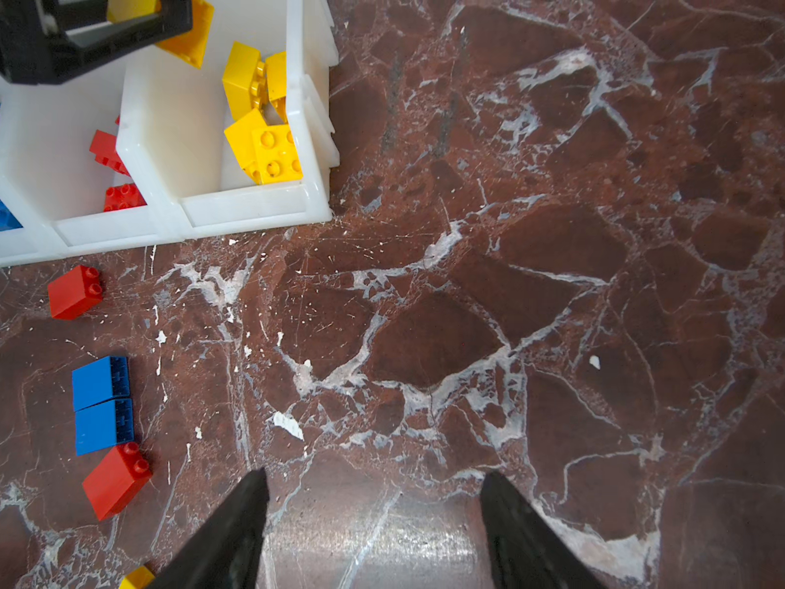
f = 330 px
Give the sideways, vertical and forward/back distances from the fingertips to the yellow lego @ (246, 78). Reply in plain English. Answer: For the jaws to reach the yellow lego @ (246, 78), they need to travel 8.8 cm to the left, 11.1 cm up and 22.5 cm forward.
Tell me whether the red lego @ (121, 473) is left or right of the end effector. Reply in plain English. Answer: The red lego @ (121, 473) is positioned to the gripper's left.
What distance along the pointing axis separates the jaws from the blue lego @ (102, 379)? Reply in plain English. Answer: Along the gripper's pointing direction, the blue lego @ (102, 379) lies ahead of the fingertips by 14.9 cm.
Along the line the hand is pointing, how far ahead of the fingertips does the red lego @ (121, 473) lie? Reply in plain English. Answer: To be level with the red lego @ (121, 473), the gripper must still advance 10.3 cm.
does the tool need to go right to center on the blue lego @ (102, 379) Answer: No
In this wrist-cam shot, is the blue brick @ (102, 422) on the left or the right side of the fingers? Reply in plain English. Answer: In this image, the blue brick @ (102, 422) sits on the gripper's left.
How much reach is still needed along the approach axis to get level with the blue brick @ (102, 422)? Reply in plain English. Answer: Counting only the direction the gripper points, the blue brick @ (102, 422) is ahead of the jaw tips by 12.8 cm.
